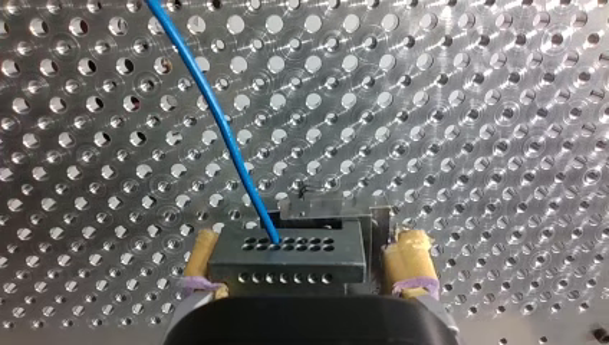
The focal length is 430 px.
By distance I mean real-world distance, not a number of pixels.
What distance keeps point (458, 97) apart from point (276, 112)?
0.335 ft

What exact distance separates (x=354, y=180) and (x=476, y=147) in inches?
2.90

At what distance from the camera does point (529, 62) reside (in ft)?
0.771

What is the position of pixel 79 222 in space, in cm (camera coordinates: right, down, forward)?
(-13.9, 2.3, 26.7)

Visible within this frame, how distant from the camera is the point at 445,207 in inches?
10.65

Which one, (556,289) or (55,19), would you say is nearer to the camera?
(55,19)

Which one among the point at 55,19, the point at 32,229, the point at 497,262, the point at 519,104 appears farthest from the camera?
the point at 497,262

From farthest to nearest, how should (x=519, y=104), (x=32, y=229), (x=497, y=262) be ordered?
(x=497, y=262) → (x=32, y=229) → (x=519, y=104)

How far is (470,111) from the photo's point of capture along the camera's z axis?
245mm

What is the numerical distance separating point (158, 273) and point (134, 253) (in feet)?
0.068

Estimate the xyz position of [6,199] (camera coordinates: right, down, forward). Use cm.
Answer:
(-17.9, 0.9, 25.9)

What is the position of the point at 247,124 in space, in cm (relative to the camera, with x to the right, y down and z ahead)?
(-3.3, -3.4, 24.4)

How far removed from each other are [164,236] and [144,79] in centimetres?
9.7

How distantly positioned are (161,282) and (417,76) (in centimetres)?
20.5

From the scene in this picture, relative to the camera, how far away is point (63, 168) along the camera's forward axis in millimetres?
252

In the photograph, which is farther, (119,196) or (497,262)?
(497,262)

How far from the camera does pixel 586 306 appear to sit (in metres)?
0.305

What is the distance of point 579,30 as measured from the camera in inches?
9.02

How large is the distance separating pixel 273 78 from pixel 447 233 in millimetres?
147

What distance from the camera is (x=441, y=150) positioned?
0.255m

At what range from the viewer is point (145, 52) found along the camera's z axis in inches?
8.95

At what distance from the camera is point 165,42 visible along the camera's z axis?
0.740 ft

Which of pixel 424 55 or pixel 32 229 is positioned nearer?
pixel 424 55
